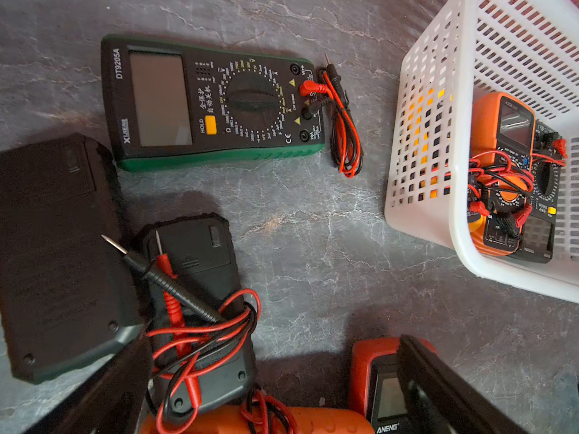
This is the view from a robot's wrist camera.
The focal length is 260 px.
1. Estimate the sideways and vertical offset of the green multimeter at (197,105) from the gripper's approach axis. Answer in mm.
It's 55 mm to the left and 65 mm up in the gripper's frame.
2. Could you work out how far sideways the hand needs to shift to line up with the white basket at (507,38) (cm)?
Probably 25.2 cm to the right.
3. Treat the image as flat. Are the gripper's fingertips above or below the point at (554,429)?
The gripper's fingertips appear above the point at (554,429) in the image.
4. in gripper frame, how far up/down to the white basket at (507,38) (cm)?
In the gripper's frame, the vertical correction needed to align with the white basket at (507,38) is 11.4 cm up.
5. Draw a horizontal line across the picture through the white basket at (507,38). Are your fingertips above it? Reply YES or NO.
NO.
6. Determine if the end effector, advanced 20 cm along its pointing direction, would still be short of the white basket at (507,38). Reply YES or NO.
YES
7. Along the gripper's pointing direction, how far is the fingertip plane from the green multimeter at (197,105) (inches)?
5.3 in forward.
